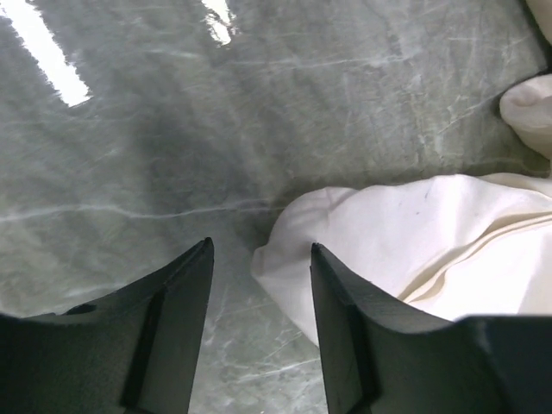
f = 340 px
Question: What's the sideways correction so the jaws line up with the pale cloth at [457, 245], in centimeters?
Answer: Maybe 11.0 cm right.

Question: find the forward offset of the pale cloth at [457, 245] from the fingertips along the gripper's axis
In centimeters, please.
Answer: I'd say 2.6 cm.

